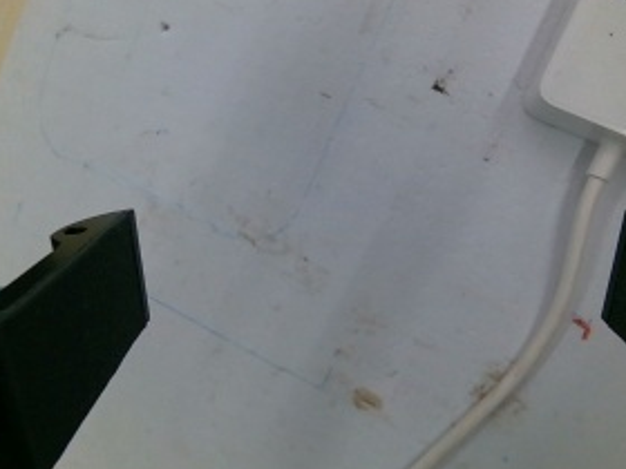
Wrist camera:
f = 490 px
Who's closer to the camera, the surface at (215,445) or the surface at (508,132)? surface at (508,132)
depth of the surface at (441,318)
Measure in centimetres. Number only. 24.3
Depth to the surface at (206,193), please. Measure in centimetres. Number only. 26.8
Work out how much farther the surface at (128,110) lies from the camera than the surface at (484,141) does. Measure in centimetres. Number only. 4.3
